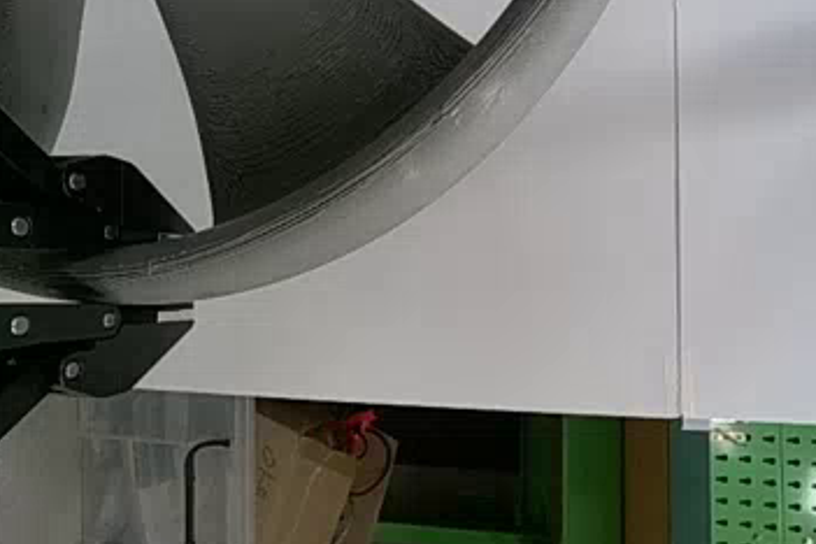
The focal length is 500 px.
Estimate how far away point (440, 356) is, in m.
0.411
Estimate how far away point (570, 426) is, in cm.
51.5
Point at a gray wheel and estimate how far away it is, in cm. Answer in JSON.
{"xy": [296, 98], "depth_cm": 13.0}
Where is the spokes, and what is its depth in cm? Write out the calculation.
Location: (319, 63)
Edges: (194, 107), (460, 38)
Size in the image = √((460 − 194)² + (107 − 38)²) = 275 px
Real size ≈ 7.3 cm
Distance = focal length × real size / size in the image = 500 × 7.3 / 275 = 13.3 cm
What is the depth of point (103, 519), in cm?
79.3
